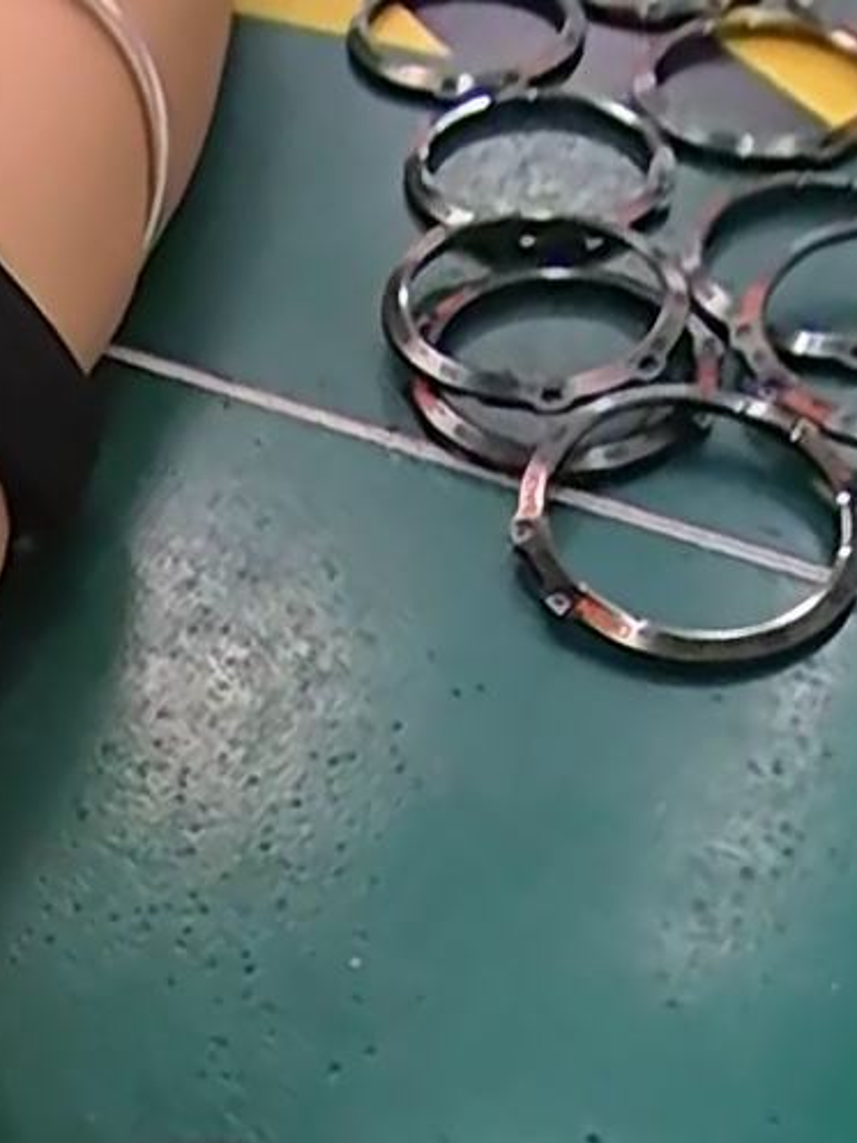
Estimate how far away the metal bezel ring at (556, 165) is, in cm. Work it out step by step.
Opposite edges: (404, 165), (676, 165)
Actual size ≈ 4.9 cm
Size in pixels = 676 - 404 = 272 px
Focal length ≈ 1420 px
Distance from the camera = focal length × actual size / size in pixels = 1420 × 4.9 / 272 = 25.6 cm
